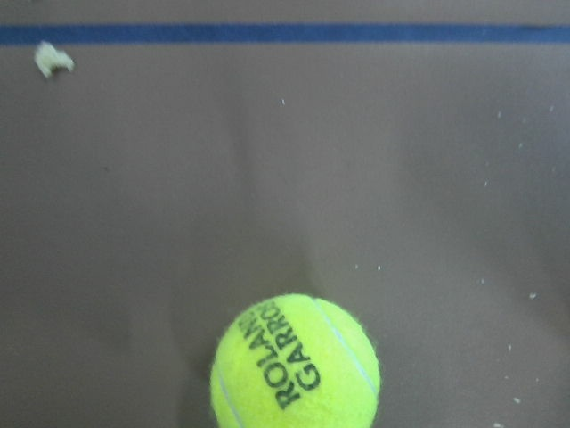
Q1. Camera distance of the point at column 293, row 21, in centimetres? Number only.
A1. 20.3

Q2. How far does the point at column 17, row 29 lie from the point of view of this shot, in centimetres? Number only.
A2. 19.3

Q3. How long would a straight line from the point at column 17, row 29 to the point at column 266, row 237 be, in centimetres? Number only.
A3. 15.3

